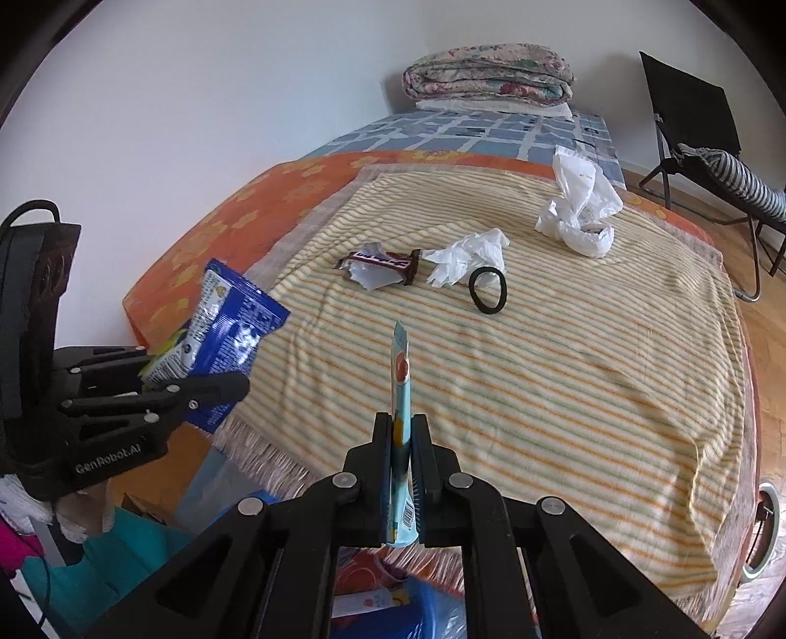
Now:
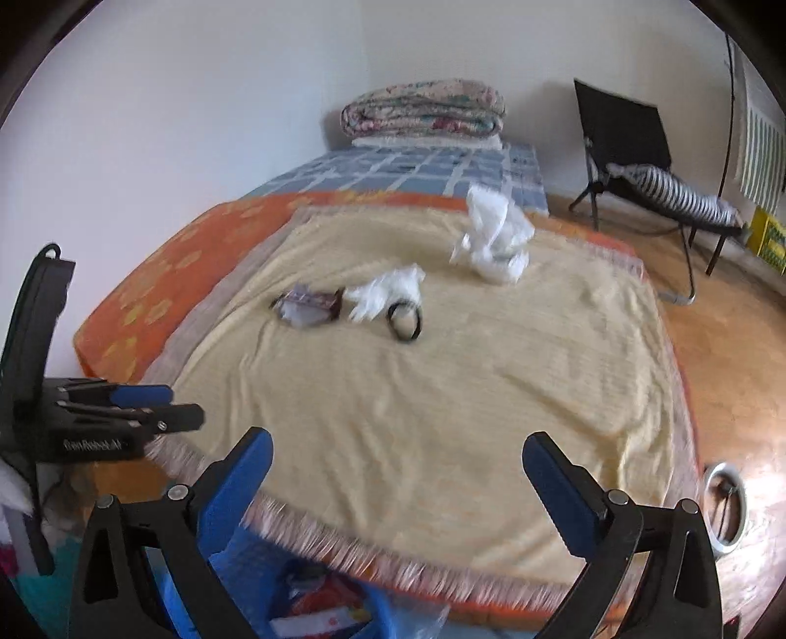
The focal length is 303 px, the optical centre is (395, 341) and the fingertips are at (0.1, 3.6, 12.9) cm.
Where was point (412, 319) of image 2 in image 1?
[497, 288]
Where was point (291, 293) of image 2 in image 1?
[360, 252]
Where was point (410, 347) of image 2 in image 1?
[493, 321]
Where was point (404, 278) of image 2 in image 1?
[488, 243]
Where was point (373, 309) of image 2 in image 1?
[454, 274]
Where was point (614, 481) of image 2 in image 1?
[686, 495]
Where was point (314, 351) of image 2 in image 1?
[384, 318]
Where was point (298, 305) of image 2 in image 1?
[369, 266]
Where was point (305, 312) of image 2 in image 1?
[376, 274]
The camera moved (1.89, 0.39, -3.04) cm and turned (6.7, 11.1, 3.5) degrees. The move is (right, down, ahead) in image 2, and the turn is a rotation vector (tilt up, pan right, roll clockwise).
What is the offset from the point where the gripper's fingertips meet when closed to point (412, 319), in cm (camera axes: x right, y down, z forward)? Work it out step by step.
In image 1: (497, 288)
Lens distortion: too large to triangulate
Depth by eye ~ 32.2 cm
Right of the camera = (x - centre x) * depth / focal length = (412 - 395) * 32.2 / 303 = 1.8 cm
Down from the camera = (y - centre y) * depth / focal length = (319 - 341) * 32.2 / 303 = -2.3 cm
Offset = (right, down, depth) - fingertips = (1.8, -2.3, 32.2) - (0.1, 3.6, 12.9) = (1.7, -5.9, 19.3) cm
Would closing now pinch that exact spot? no
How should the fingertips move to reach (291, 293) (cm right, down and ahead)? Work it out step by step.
In image 1: (360, 252)
Lens distortion: small
Without the rotation = (360, 252) rotated by (-6.7, -11.1, -3.5) degrees = (296, 291)
Parallax in x = 296 - 291 = 5 px, too small to triangulate
Depth by eye ~ 32.9 cm
Right of the camera ~ -12.0 cm
Down from the camera ~ -5.6 cm
Offset = (right, down, depth) - fingertips = (-12.0, -5.6, 32.9) - (0.1, 3.6, 12.9) = (-12.1, -9.2, 20.0) cm
Would closing now pinch that exact spot? no
